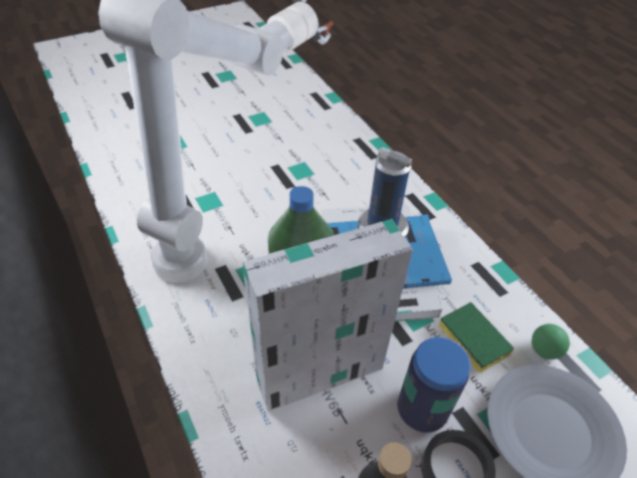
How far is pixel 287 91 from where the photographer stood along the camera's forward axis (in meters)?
1.335

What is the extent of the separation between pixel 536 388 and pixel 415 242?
310 mm

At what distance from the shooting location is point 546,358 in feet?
2.710

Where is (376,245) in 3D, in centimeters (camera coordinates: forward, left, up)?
(61.5, -6.7, -0.7)

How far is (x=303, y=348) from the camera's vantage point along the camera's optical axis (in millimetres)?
679

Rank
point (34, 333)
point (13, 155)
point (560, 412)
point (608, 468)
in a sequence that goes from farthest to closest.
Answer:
point (13, 155), point (560, 412), point (608, 468), point (34, 333)

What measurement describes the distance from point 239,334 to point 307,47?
2.261 metres

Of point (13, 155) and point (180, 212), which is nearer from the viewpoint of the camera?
point (180, 212)

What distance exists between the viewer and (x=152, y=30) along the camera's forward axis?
2.038 ft

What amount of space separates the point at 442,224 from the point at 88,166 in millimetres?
745

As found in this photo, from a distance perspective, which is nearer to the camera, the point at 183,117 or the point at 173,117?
the point at 173,117

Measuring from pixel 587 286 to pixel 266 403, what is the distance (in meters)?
1.426

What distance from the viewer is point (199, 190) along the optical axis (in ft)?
3.553

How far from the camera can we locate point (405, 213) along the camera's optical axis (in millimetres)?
1022

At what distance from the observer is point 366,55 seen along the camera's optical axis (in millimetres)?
2763

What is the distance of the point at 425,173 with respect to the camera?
7.055 ft

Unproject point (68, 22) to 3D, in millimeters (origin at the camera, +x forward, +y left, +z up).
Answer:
(2896, 1367, 1182)
